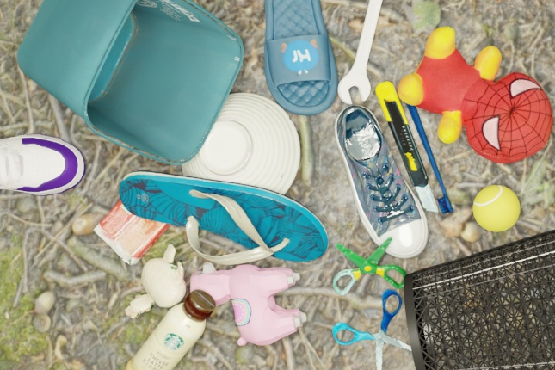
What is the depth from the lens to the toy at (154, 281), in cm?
110.7
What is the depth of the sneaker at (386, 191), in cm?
110.0
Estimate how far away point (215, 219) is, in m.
1.043
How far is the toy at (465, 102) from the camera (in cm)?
109.4
